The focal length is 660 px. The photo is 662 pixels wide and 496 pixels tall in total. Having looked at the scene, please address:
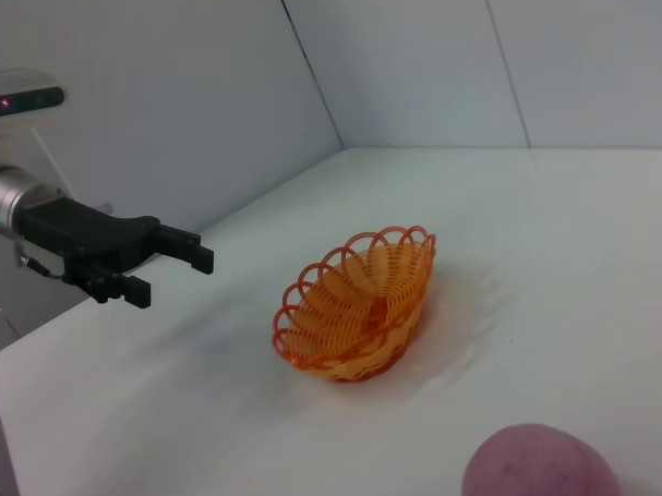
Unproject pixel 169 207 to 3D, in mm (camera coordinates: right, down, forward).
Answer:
(-237, -59, 976)

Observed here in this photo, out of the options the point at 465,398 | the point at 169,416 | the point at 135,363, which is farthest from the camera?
the point at 135,363

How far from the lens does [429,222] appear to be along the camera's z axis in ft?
2.232

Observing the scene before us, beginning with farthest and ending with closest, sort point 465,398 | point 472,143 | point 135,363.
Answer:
1. point 472,143
2. point 135,363
3. point 465,398

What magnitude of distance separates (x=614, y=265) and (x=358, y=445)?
22.5cm

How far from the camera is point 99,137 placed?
911 millimetres

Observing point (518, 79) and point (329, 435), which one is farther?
point (518, 79)

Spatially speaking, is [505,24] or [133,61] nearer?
[505,24]

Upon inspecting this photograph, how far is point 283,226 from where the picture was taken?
86.8 centimetres

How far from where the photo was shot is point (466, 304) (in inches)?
20.05

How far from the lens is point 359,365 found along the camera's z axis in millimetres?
453

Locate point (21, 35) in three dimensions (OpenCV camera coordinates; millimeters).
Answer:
(-387, -266, 842)

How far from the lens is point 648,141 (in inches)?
24.04

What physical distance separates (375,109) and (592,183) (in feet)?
1.367

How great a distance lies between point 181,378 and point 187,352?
0.049 metres

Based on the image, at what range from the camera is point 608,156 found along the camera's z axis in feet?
2.109

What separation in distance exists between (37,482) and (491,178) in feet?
1.711

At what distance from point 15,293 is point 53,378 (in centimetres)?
50.3

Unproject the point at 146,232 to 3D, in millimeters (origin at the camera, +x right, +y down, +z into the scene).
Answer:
(-141, -12, 509)

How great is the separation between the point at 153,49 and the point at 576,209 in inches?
24.68

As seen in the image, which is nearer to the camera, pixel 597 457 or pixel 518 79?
pixel 597 457

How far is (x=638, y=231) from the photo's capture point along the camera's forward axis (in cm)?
50.2

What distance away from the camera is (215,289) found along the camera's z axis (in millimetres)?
762
